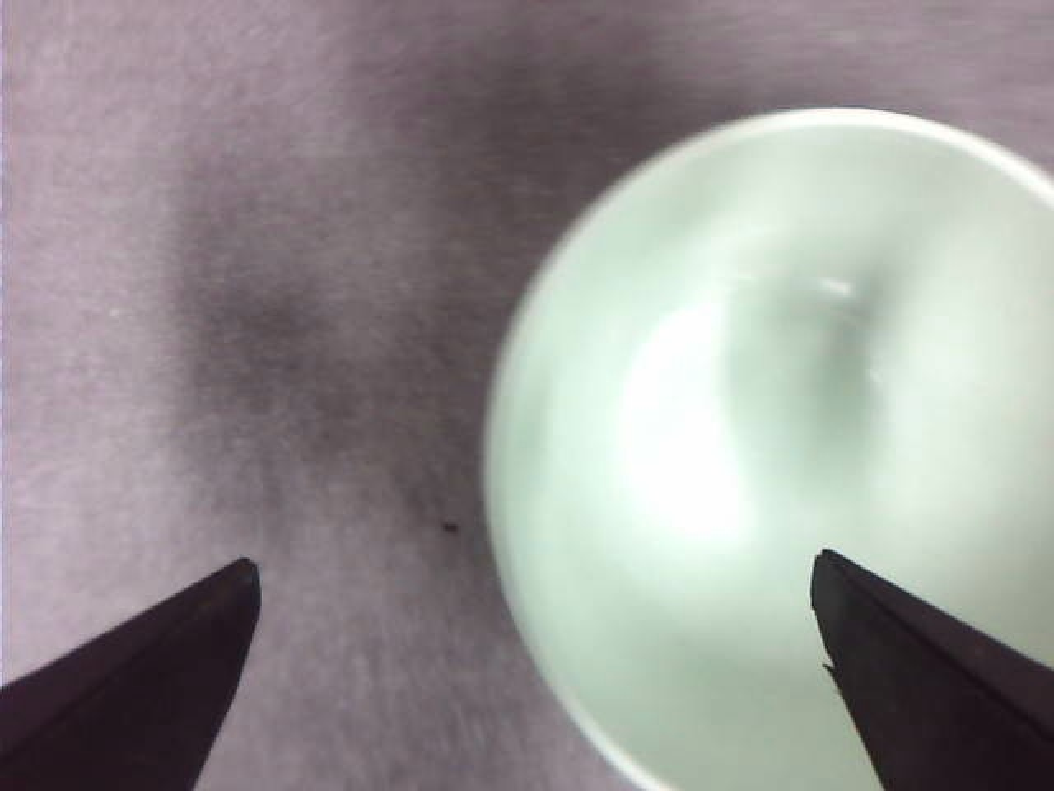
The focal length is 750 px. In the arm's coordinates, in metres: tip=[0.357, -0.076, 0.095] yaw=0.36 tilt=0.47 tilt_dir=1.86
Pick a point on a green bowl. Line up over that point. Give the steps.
Green bowl: at (778, 355)
Spot straight below the gripper: (539, 558)
Gap right in the picture ≈ 0.064 m
Gap up in the picture ≈ 0.048 m
Picture right, in the arm's axes = (cos(yaw), sin(yaw)) = (cos(0.36), sin(0.36)) = (0.936, 0.352)
Picture up, in the arm's axes = (-sin(yaw), cos(yaw)) = (-0.352, 0.936)
Move = gap right * picture right + gap up * picture up = 0.064 * (0.936, 0.352) + 0.048 * (-0.352, 0.936) = (0.043, 0.067) m
Target = tip + move = (0.357, -0.076) + (0.043, 0.067) = (0.400, -0.009) m
Distance to move = sqrt(0.043^2 + 0.067^2) = 0.080 m
Lined up before moving (within 0.02 m)? 0.080 >= 0.02, so no
